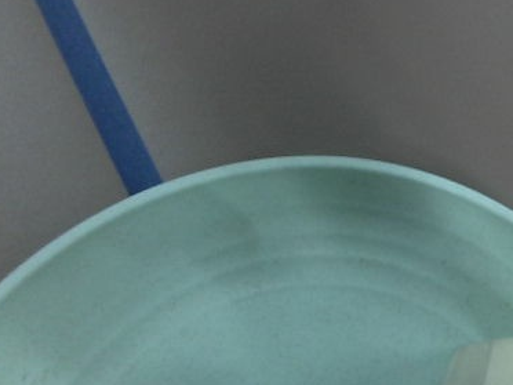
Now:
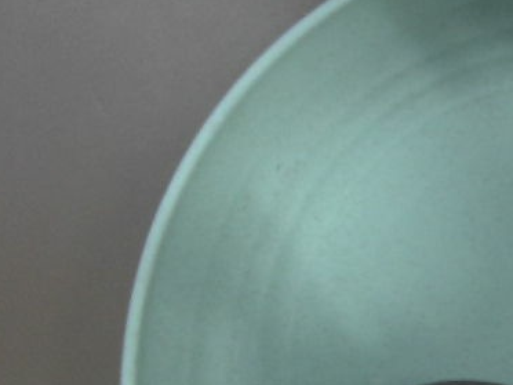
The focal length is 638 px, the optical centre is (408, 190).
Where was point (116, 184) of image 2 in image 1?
out of view
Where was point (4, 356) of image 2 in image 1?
out of view
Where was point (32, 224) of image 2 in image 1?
out of view
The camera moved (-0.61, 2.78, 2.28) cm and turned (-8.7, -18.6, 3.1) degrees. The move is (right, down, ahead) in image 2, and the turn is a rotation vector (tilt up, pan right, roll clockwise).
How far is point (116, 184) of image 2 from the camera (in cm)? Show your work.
Match in image 1: out of view, so can't triangulate
Estimated depth ≈ 17.6 cm
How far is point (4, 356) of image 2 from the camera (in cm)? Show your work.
Match in image 1: out of view, so can't triangulate
Estimated depth ≈ 17.2 cm
